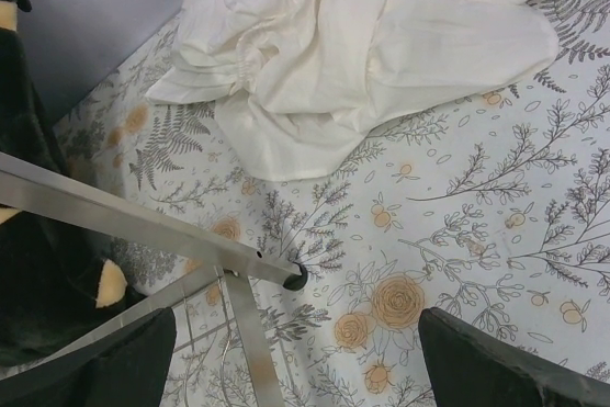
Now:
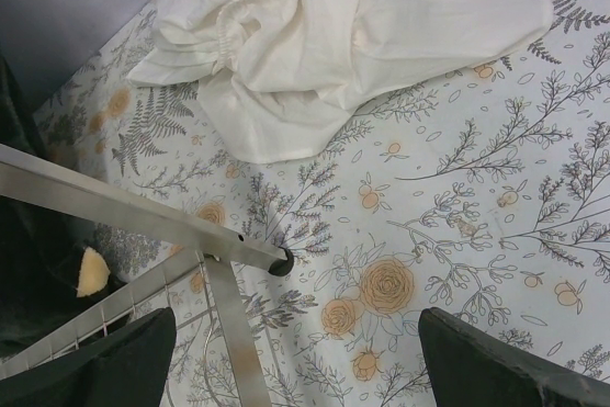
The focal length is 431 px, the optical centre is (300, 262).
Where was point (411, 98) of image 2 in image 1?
[422, 122]
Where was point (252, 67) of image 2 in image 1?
[270, 90]
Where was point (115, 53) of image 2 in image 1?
[133, 71]
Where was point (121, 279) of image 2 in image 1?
[137, 290]
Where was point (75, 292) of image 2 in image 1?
[94, 303]
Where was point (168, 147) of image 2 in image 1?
[185, 163]
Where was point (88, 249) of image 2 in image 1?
[107, 261]
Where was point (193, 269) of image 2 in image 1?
[211, 283]
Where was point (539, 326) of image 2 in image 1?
[545, 343]
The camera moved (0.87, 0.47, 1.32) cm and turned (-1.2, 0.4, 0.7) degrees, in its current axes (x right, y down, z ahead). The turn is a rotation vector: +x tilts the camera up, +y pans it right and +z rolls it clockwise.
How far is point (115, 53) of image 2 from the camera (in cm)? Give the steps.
Same point in image 1: (133, 71)
Lens distortion: small
Corrected for the turn = (133, 71) rotated by (1.2, -0.4, -0.7) degrees = (126, 62)
Shift in x = 126 - 115 = 11 px
Pixels from centre = 126 - 300 = -174 px
Depth = (focal length × move right - pixels from centre × move ahead) / shift = (431 × 0.87 - (-174) × 1.32) / 11 = (374.97 - (-229.68)) / 11 = 604.65 / 11 = 55.0 cm
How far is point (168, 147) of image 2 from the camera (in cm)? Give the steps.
Same point in image 1: (185, 163)
Lens distortion: small
Corrected for the turn = (185, 163) rotated by (1.2, -0.4, -0.7) degrees = (180, 155)
Shift in x = 180 - 168 = 12 px
Pixels from centre = 180 - 300 = -120 px
Depth = (focal length × move right - pixels from centre × move ahead) / shift = (431 × 0.87 - (-120) × 1.32) / 12 = (374.97 - (-158.4)) / 12 = 533.37 / 12 = 44.4 cm
